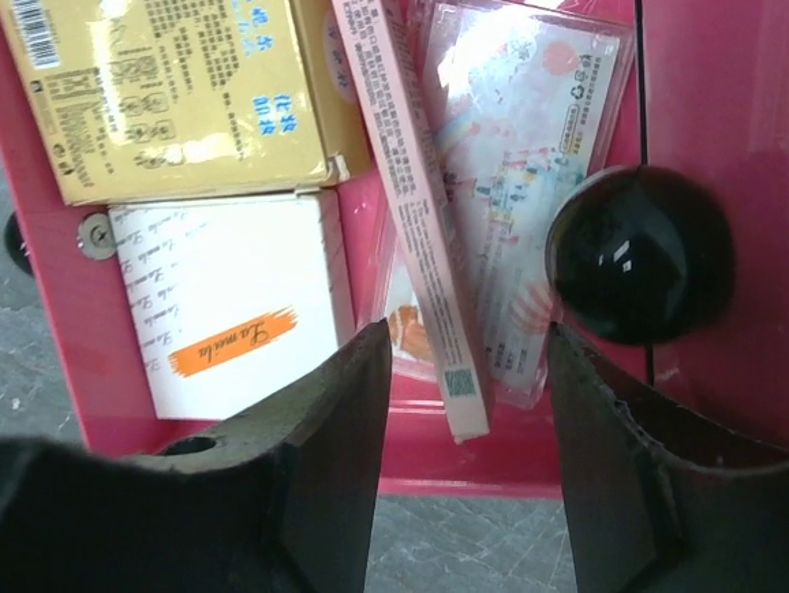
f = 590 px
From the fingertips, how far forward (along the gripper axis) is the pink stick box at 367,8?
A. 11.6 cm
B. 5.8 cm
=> B
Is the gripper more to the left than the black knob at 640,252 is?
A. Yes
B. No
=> A
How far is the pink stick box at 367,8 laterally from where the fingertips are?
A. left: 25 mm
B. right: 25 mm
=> A
